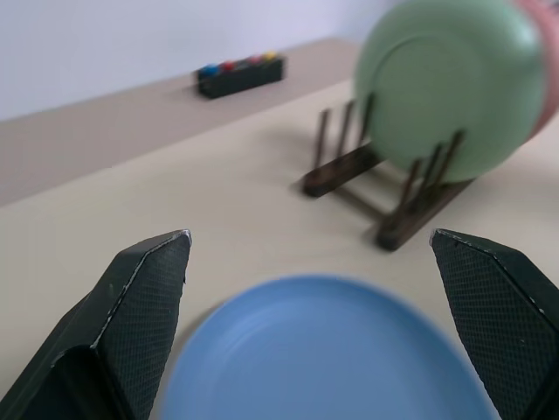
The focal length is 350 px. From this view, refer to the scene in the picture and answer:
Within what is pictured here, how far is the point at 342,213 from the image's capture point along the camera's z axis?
0.35m

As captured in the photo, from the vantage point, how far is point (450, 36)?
266 millimetres

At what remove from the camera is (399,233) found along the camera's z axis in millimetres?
302

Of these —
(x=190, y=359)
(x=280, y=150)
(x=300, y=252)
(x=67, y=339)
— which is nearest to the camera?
(x=67, y=339)

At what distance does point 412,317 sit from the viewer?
9.51 inches

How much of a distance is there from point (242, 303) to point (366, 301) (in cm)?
9.0

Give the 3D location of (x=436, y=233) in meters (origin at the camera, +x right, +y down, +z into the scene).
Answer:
(0.046, 0.006, 0.101)

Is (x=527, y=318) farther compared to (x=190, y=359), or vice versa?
(x=190, y=359)

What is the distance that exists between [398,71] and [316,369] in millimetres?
256

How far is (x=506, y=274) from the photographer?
0.233 feet

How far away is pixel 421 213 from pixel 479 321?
0.26 meters

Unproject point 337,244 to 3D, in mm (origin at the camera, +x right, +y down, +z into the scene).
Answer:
(53, 28, 311)

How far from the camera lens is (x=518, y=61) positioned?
251 millimetres

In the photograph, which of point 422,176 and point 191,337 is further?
point 422,176

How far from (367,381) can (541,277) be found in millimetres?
172

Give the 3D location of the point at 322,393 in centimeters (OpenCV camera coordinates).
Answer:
(2.6, 10.6, 20.3)

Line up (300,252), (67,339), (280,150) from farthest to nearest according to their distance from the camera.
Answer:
(280,150)
(300,252)
(67,339)

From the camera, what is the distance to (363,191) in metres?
0.38

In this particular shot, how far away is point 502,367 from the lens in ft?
0.23

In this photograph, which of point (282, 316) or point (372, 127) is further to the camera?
point (372, 127)

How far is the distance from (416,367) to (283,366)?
0.09 meters

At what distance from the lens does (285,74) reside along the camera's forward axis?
649 millimetres

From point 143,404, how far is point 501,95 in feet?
1.01
